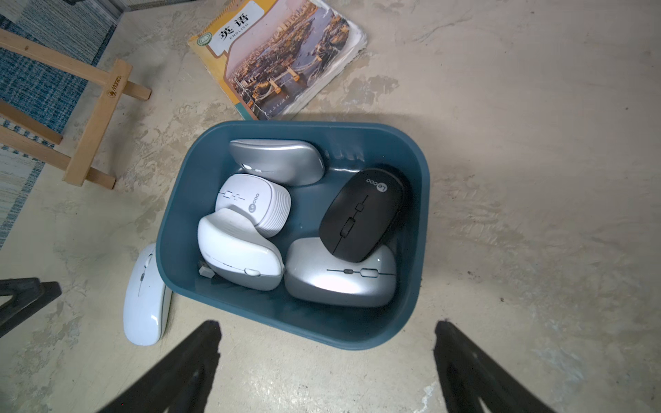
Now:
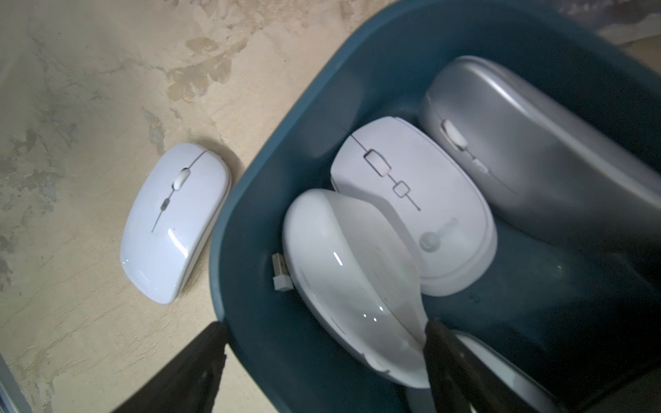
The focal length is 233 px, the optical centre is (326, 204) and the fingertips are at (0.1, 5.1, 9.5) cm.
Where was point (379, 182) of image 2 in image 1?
[229, 200]
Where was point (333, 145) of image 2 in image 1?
[214, 199]
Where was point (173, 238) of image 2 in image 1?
[150, 292]
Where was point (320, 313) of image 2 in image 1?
[221, 268]
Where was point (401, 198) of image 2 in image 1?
[237, 200]
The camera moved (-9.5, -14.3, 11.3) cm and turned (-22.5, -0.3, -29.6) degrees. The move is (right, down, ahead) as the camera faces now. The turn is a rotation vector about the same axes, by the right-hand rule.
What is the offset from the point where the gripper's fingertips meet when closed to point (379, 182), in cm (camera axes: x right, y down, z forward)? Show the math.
Same point in image 1: (229, 200)
Lens distortion: small
With the camera's turn undone = (229, 200) rotated by (22.5, 0.3, 29.6) degrees = (259, 51)
Disparity in y = 51 - 182 = -131 px
Pixels from centre = 51 - 204 = -153 px
Depth = (focal length * move down - pixels from centre * move ahead) / disparity = (233 * (-14.3) - (-153) * 11.3) / (-131) = (-3331.9 - (-1728.9)) / (-131) = -1603 / (-131) = 12.2 cm
Right of the camera ≈ 2.8 cm
Down from the camera ≈ -1.0 cm
From the fingertips = (right, down, depth) - fingertips = (2.8, -1.0, 12.2) - (0.1, 5.1, 9.5) = (2.7, -6.1, 2.7) cm
Would the fingertips close on that exact spot? no
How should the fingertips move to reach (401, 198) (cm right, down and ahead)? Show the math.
Same point in image 1: (237, 200)
Lens distortion: small
With the camera's turn undone = (237, 200) rotated by (22.5, 0.3, 29.6) degrees = (268, 56)
Disparity in y = 56 - 198 = -142 px
Pixels from centre = 56 - 204 = -148 px
Depth = (focal length * move down - pixels from centre * move ahead) / disparity = (233 * (-14.3) - (-148) * 11.3) / (-142) = (-3331.9 - (-1672.4)) / (-142) = -1659.5 / (-142) = 11.7 cm
Right of the camera = (x - centre x) * depth / focal length = (401 - 326) * 11.7 / 233 = 3.8 cm
Down from the camera = (y - centre y) * depth / focal length = (198 - 204) * 11.7 / 233 = -0.3 cm
From the fingertips = (right, down, depth) - fingertips = (3.8, -0.3, 11.7) - (0.1, 5.1, 9.5) = (3.7, -5.4, 2.2) cm
Would the fingertips close on that exact spot? no
